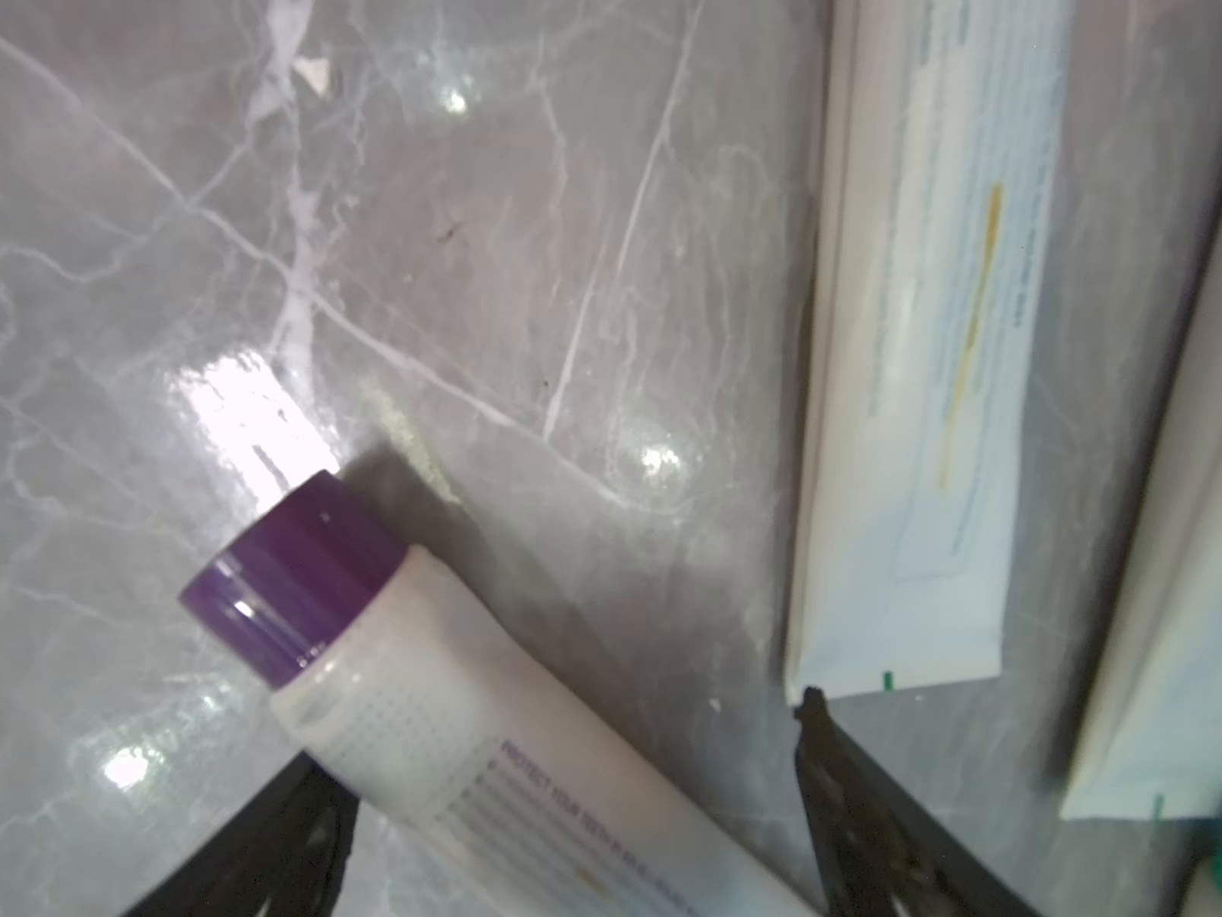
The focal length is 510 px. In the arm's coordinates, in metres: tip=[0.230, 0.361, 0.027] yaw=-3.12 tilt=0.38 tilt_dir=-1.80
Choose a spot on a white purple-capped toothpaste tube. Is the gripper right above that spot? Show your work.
White purple-capped toothpaste tube: pixel (411, 695)
Going straight down, the gripper lands at: (584, 740)
Gap right in the picture ≈ -0.027 m
Gap up in the picture ≈ 0.018 m
Picture right, in the arm's axes = (cos(yaw), sin(yaw)) = (cos(-3.12), sin(-3.12)) = (-1.000, -0.022)
Picture up, in the arm's axes = (-sin(yaw), cos(yaw)) = (0.022, -1.000)
Move = gap right × picture right + gap up × picture up = -0.027 × (-1.000, -0.022) + 0.018 × (0.022, -1.000) = (0.027, -0.017) m
New position = tip + move = (0.230, 0.361) + (0.027, -0.017) = (0.257, 0.344) m
Length of the move = √(0.027² + (-0.017)²) = 0.032 m
Lined up (within 0.02 m)? 0.032 ≥ 0.02, so no
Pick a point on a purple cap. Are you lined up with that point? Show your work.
Purple cap: pixel (284, 590)
Going straight down, the gripper lands at: (584, 740)
Gap right in the picture ≈ -0.044 m
Gap up in the picture ≈ 0.033 m
Picture right, in the arm's axes = (cos(yaw), sin(yaw)) = (cos(-3.12), sin(-3.12)) = (-1.000, -0.022)
Picture up, in the arm's axes = (-sin(yaw), cos(yaw)) = (0.022, -1.000)
Move = gap right × picture right + gap up × picture up = -0.044 × (-1.000, -0.022) + 0.033 × (0.022, -1.000) = (0.045, -0.032) m
New position = tip + move = (0.230, 0.361) + (0.045, -0.032) = (0.275, 0.329) m
Length of the move = √(0.045² + (-0.032)²) = 0.055 m
Lined up (within 0.02 m)? 0.055 ≥ 0.02, so no
